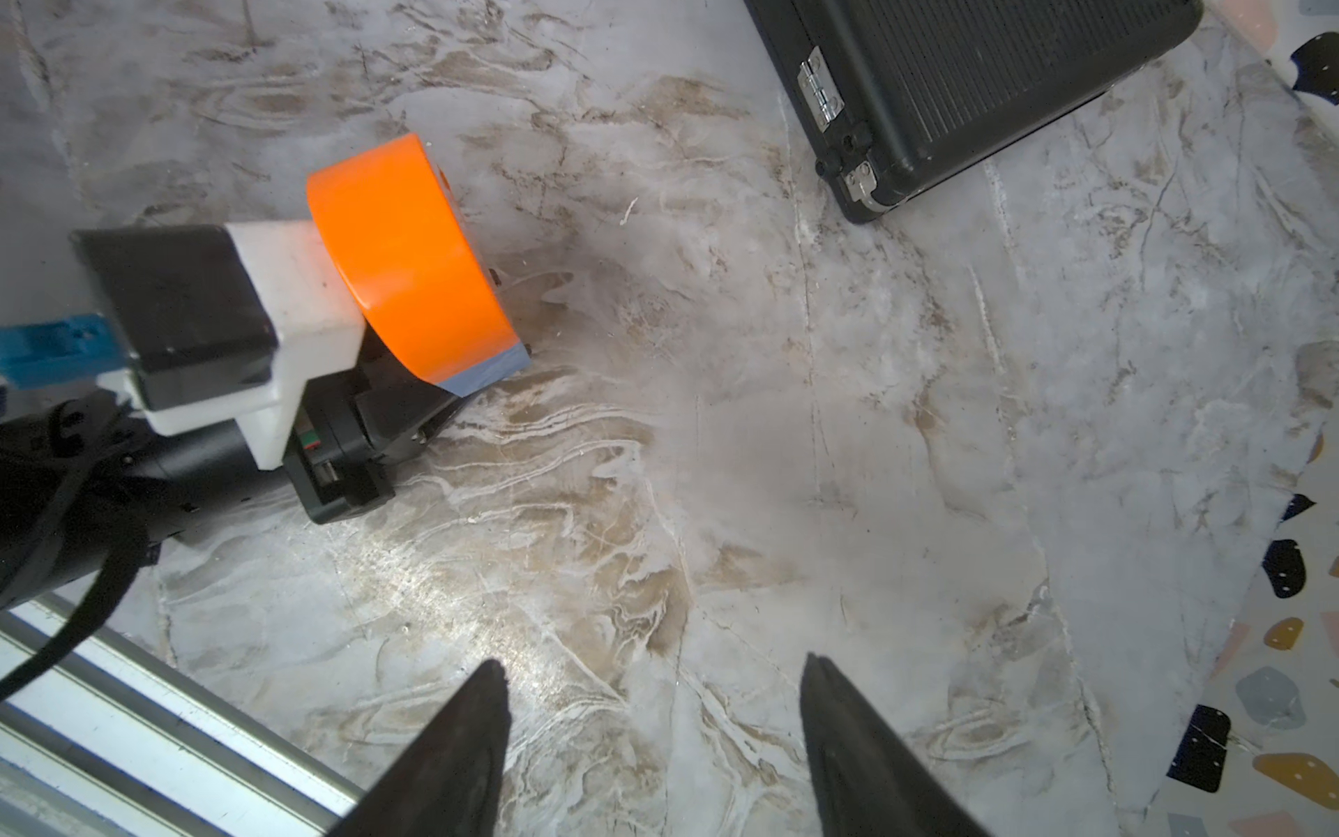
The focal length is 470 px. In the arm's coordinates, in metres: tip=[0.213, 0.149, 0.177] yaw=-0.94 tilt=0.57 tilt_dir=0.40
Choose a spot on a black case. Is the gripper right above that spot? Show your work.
Black case: pixel (918, 82)
Where the gripper would land: (617, 542)
Error right in the picture ~ 0.138 m
Error up in the picture ~ 0.215 m
Picture right, in the arm's axes = (cos(yaw), sin(yaw)) = (cos(-0.94), sin(-0.94)) = (0.590, -0.808)
Picture up, in the arm's axes = (-sin(yaw), cos(yaw)) = (0.808, 0.590)
Move = error right * picture right + error up * picture up = 0.138 * (0.590, -0.808) + 0.215 * (0.808, 0.590) = (0.255, 0.015) m
Target = tip + move = (0.213, 0.149) + (0.255, 0.015) = (0.468, 0.164) m
Length of the move = sqrt(0.255**2 + 0.015**2) = 0.255 m
Lined up (within 0.02 m)? 0.255 >= 0.02, so no
